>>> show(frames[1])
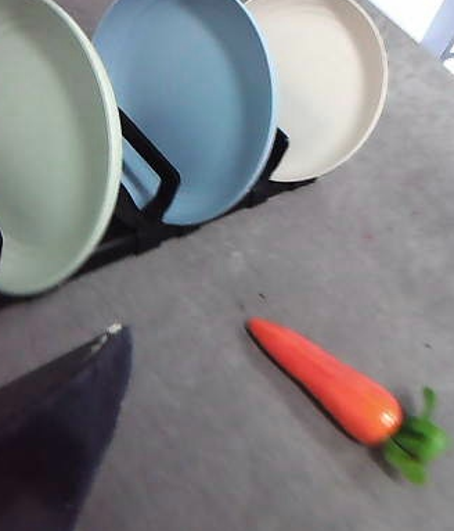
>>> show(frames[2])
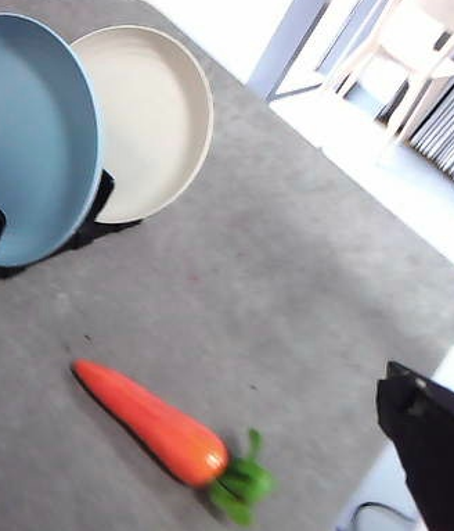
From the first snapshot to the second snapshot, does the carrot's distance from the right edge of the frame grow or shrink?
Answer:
grow
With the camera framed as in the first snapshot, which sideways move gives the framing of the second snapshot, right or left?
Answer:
right
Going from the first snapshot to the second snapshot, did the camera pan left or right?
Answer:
right
